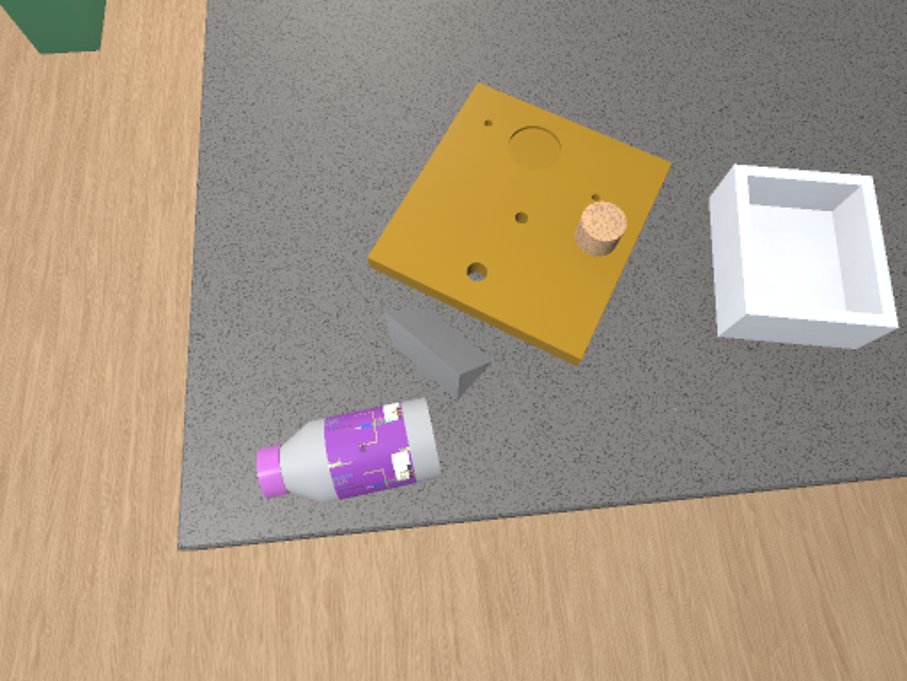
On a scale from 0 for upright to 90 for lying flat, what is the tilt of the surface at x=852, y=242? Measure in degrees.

0

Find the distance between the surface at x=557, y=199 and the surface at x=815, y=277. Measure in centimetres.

19.3

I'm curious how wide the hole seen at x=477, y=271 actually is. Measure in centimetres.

1.5

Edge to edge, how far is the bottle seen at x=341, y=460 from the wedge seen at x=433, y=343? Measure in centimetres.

1.7

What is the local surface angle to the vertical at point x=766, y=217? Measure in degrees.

90

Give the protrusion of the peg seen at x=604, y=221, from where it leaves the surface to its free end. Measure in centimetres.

2.2

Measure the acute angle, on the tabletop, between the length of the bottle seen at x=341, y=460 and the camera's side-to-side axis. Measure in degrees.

12

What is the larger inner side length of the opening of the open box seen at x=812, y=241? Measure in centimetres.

9.7

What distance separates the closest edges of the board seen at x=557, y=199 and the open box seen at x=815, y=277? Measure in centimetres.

3.7

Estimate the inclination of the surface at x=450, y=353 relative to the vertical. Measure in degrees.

32

